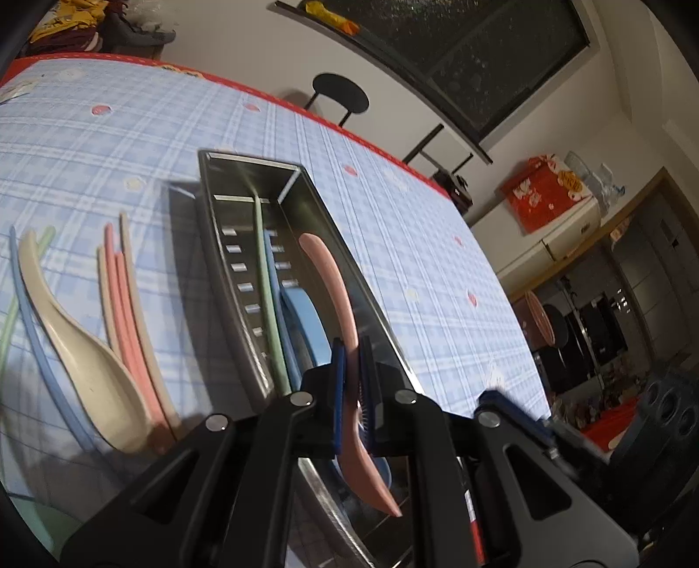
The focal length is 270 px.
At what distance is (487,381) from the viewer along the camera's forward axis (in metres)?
0.29

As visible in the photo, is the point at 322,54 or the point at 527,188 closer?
the point at 322,54

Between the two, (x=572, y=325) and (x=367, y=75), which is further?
(x=572, y=325)

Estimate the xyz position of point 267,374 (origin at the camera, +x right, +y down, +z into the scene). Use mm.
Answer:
(-35, 40, 106)

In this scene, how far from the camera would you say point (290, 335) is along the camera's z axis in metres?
0.16

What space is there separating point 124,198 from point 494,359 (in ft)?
1.48

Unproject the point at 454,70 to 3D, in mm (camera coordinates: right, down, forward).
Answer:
(576, -1157, 1061)

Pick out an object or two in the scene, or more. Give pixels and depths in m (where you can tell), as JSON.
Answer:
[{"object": "cream spoon", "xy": [83, 363]}, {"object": "checked tablecloth", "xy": [437, 284], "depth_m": 0.340}, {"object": "green chopstick", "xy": [267, 284], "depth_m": 0.175}, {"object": "pink spoon", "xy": [336, 296]}, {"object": "steel tray", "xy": [209, 244]}]

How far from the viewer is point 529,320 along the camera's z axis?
33.94 inches

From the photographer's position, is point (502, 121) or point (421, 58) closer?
point (421, 58)

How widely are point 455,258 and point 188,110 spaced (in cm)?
46.1

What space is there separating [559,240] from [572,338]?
205.3 cm

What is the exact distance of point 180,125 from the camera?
8.23 inches

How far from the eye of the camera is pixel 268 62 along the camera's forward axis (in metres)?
0.80

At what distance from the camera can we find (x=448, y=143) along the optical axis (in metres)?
1.35

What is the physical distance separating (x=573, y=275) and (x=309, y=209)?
12.988 feet

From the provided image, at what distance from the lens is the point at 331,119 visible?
1072mm

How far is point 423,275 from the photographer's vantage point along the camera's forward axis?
329 millimetres
